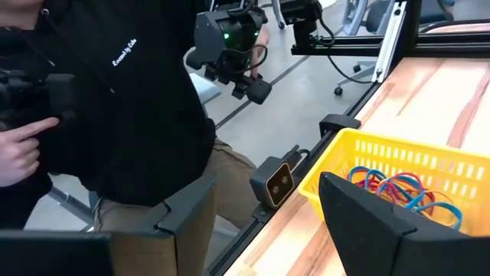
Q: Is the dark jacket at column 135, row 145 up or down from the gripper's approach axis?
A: down
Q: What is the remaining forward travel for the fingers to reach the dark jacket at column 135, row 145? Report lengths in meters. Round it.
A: 0.32 m
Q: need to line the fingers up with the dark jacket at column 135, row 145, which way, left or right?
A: left
